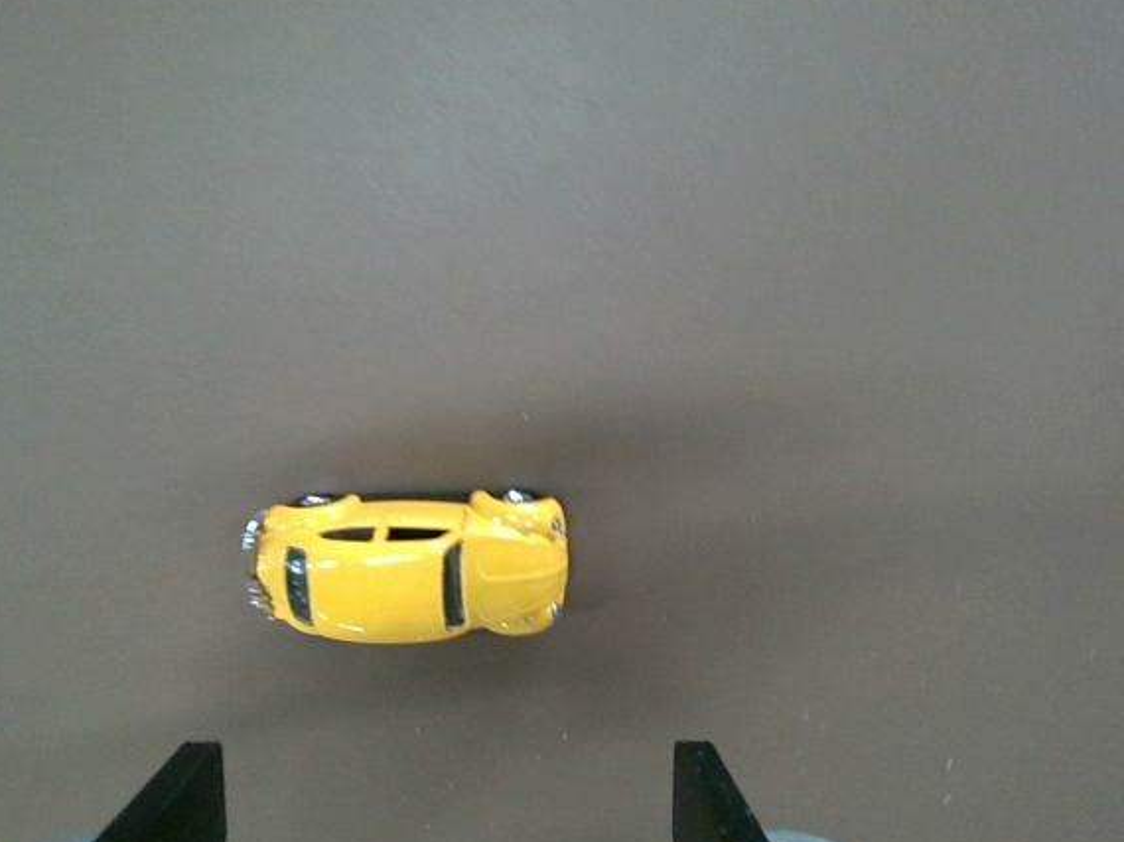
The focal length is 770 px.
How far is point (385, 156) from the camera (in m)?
0.240
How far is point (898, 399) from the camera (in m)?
0.257
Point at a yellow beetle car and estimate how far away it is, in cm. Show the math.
Location: (377, 566)
Opposite edges: (250, 570), (567, 563)
Apparent span = √((567 − 250)² + (570 − 563)²) = 317 px
Real span ≈ 10.8 cm
Depth = focal length × real span ÷ apparent span = 770 × 10.8 ÷ 317 = 26.2 cm
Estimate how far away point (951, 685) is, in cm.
28.4
